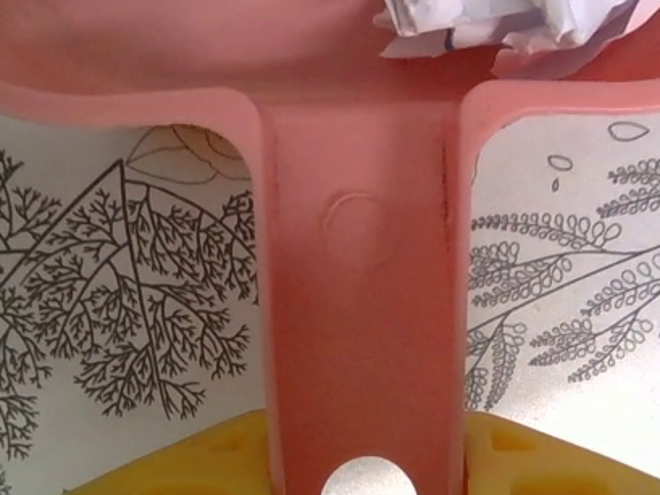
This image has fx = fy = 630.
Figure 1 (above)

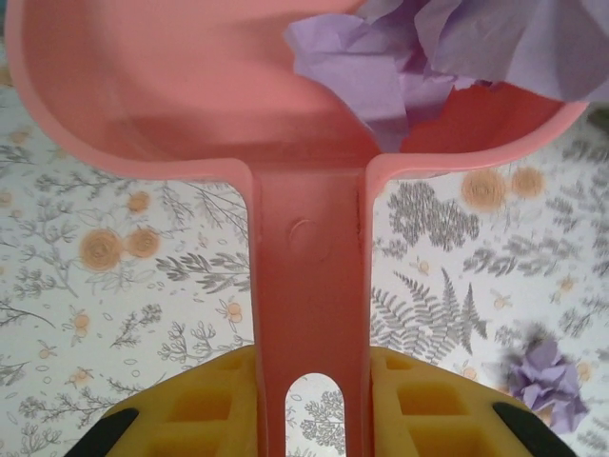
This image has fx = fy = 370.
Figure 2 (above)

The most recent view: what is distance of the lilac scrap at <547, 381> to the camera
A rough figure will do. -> About 31 centimeters.
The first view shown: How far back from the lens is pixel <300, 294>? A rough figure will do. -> About 8 centimeters.
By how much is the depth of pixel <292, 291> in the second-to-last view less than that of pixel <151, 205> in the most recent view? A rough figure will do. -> 27 centimeters.
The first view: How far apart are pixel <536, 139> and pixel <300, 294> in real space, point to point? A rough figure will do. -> About 6 centimeters.
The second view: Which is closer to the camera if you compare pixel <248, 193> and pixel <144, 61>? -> Pixel <248, 193>.
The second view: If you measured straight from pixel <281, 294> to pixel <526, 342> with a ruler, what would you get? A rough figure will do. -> About 33 centimeters.
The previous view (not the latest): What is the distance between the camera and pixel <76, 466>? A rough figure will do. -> About 12 centimeters.
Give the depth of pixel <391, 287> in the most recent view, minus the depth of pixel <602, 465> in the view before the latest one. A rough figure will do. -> 26 centimeters.
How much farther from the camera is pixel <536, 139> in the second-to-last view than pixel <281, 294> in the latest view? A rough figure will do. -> 3 centimeters.
